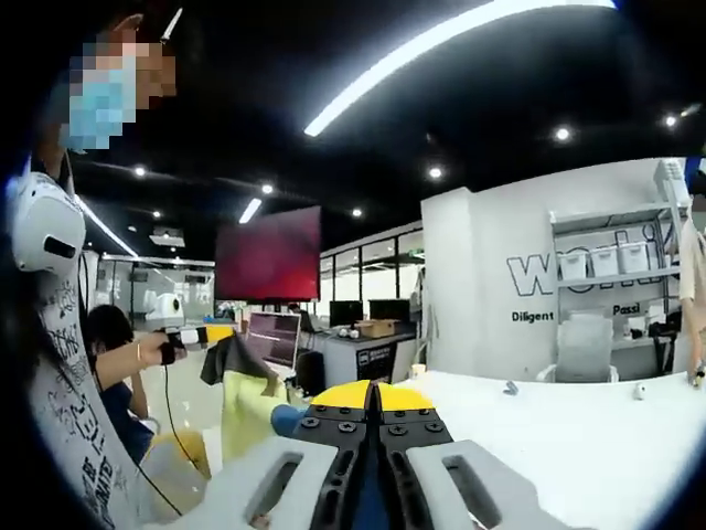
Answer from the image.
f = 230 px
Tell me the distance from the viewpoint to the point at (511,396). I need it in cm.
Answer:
88 cm
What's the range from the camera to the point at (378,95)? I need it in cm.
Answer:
144 cm
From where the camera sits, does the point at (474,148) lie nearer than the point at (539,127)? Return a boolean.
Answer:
false
